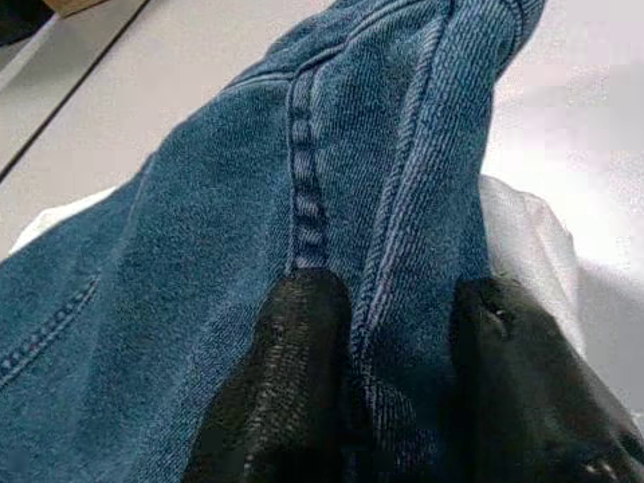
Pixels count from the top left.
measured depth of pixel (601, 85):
20 centimetres
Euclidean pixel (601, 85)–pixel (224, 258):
16 centimetres
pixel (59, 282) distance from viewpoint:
17 centimetres
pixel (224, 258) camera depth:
12 centimetres
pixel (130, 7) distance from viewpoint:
66 centimetres
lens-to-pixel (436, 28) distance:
9 centimetres
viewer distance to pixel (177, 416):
11 centimetres
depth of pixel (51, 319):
16 centimetres
